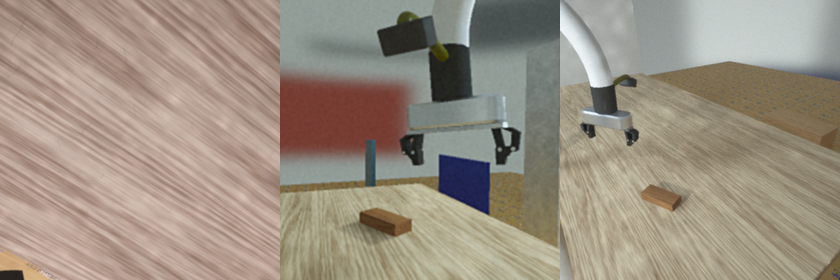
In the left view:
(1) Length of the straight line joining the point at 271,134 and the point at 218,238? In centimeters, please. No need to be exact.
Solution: 10 cm
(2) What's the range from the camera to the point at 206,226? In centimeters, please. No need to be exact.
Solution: 31 cm
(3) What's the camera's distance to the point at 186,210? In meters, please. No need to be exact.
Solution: 0.30 m
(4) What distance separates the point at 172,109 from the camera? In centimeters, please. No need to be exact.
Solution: 26 cm
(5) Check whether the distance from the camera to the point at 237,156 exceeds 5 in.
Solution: Yes
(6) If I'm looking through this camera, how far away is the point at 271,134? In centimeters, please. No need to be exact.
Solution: 27 cm
